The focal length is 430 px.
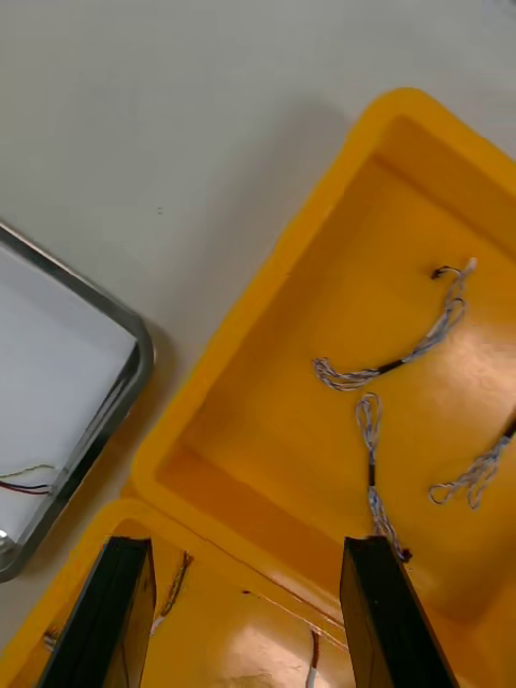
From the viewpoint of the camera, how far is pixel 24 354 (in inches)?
13.19

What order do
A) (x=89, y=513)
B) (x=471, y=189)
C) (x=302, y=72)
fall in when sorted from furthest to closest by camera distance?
(x=89, y=513), (x=302, y=72), (x=471, y=189)

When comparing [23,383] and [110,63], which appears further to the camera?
[23,383]

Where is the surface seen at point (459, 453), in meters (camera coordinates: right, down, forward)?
(0.168, 0.088, 0.336)

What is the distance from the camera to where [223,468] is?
0.346m

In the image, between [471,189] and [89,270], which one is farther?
[89,270]

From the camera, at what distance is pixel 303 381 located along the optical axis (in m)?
0.332

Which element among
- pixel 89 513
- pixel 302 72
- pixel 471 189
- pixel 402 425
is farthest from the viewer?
pixel 89 513

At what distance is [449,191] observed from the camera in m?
0.293

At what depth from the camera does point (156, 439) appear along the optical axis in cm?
27.6

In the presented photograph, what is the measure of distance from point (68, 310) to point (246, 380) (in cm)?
14.9

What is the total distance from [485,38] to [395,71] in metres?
0.065

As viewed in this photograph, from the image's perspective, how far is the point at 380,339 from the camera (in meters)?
0.325

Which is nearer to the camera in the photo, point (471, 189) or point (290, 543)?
point (471, 189)

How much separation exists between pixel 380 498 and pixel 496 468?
9.5cm

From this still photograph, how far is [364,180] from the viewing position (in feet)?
1.018

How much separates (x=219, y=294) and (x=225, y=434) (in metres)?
0.112

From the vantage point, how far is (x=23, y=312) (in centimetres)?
33.0

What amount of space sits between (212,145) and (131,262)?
0.106 m

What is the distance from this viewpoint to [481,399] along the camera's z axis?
12.97 inches

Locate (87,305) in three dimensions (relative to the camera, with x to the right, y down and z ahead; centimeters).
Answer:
(-12.5, -2.9, 32.8)

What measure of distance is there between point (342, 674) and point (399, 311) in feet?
1.054

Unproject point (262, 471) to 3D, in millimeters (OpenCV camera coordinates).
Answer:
(11, 104, 345)
